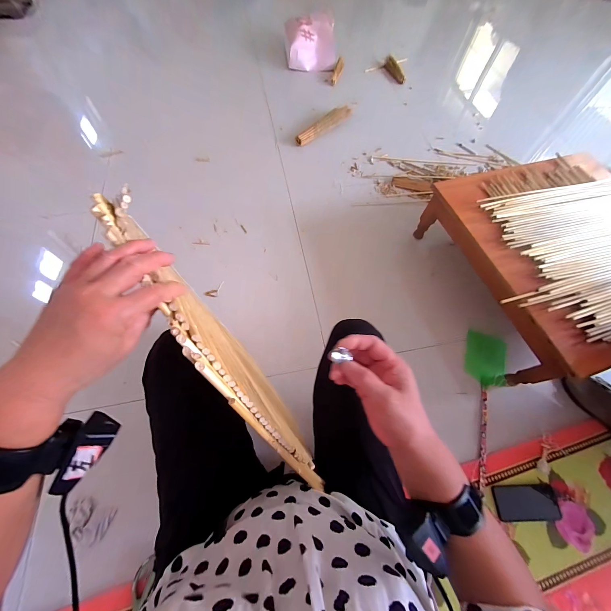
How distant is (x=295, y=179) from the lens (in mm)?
1249

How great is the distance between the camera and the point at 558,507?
693 millimetres

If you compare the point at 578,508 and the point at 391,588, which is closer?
the point at 391,588

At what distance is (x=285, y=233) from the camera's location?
1.10 m

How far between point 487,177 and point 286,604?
46.71 inches

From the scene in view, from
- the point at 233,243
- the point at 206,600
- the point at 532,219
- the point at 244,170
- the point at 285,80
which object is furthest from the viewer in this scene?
the point at 285,80

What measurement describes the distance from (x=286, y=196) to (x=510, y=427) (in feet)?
4.43

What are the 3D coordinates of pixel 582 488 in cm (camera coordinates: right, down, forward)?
(74.0, 48.9, 70.7)

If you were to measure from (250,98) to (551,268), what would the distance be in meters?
1.68

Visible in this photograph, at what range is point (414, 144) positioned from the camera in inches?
56.76

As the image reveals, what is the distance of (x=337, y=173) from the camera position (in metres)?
1.28

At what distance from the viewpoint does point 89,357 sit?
0.708 ft

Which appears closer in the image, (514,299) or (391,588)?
(391,588)

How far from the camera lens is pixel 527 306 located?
71.8 centimetres

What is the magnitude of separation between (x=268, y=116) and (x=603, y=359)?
5.723 ft

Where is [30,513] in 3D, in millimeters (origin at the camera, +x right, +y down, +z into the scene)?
(-250, 189, 241)

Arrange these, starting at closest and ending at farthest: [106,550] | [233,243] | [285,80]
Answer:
1. [106,550]
2. [233,243]
3. [285,80]

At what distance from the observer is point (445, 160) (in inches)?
53.90

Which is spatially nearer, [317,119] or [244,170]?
[244,170]

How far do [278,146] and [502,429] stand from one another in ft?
5.47

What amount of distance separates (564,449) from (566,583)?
301mm

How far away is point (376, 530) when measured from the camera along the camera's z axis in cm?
36.8

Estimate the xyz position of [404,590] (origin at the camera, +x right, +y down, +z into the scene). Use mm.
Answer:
(90, 260, 242)
